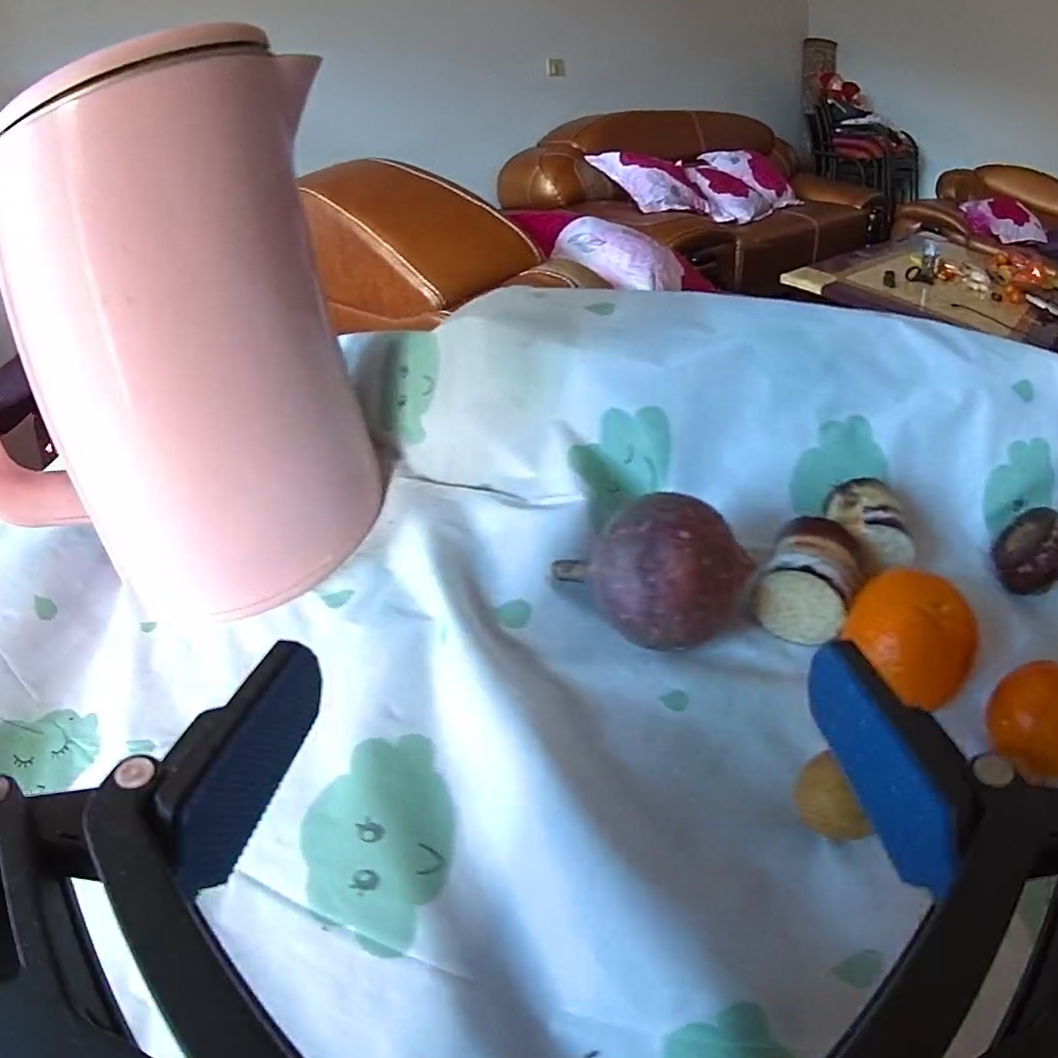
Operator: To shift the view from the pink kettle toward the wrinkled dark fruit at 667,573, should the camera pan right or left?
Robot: Right
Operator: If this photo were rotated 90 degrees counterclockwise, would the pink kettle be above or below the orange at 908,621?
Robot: Below
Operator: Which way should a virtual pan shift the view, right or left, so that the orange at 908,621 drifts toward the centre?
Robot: Right
